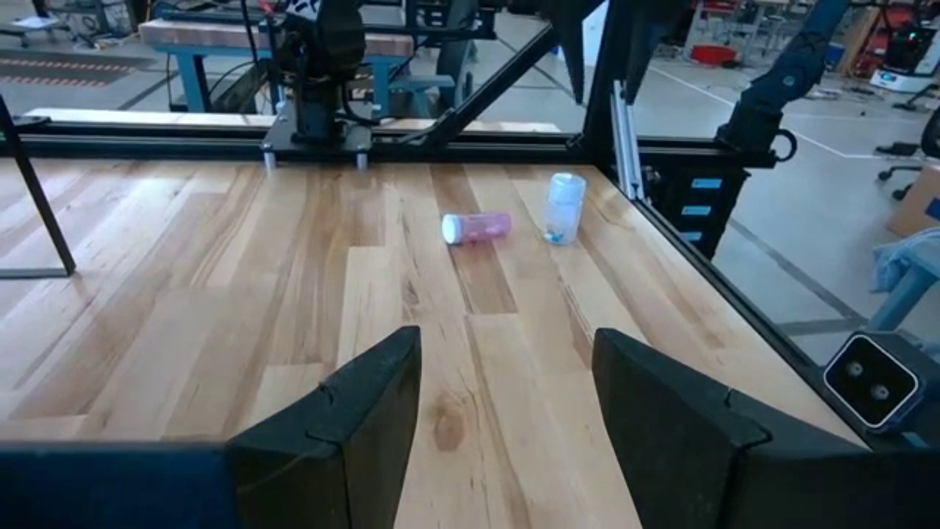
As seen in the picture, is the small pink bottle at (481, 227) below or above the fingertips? Above
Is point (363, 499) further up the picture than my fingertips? Nope
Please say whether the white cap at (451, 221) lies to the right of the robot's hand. Nope
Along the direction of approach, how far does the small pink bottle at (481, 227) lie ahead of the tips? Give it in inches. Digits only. 13.2
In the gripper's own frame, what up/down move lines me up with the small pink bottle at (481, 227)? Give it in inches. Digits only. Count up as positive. -2.4
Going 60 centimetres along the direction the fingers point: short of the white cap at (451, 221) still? Nope
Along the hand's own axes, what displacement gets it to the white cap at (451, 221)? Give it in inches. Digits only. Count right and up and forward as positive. (-1.2, -2.1, 12.8)
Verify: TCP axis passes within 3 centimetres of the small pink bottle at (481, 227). Nope
